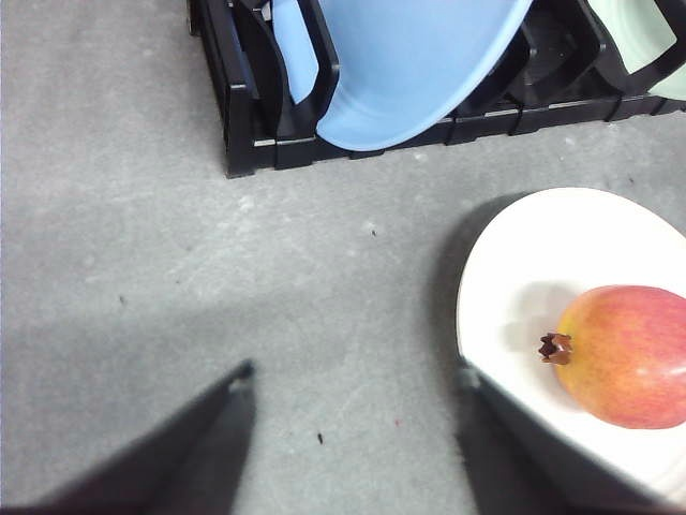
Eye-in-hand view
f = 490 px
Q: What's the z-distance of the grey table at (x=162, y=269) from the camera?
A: 26.7 cm.
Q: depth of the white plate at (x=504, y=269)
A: 31.3 cm.
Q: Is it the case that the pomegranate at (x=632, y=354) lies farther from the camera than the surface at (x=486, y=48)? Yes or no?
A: Yes.
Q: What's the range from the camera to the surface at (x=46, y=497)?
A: 21.7 cm.
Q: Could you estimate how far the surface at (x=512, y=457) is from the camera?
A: 8.3 cm.
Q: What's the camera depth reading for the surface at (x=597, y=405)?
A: 25.1 cm.
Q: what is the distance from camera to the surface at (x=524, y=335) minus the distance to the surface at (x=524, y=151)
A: -6.0 cm.
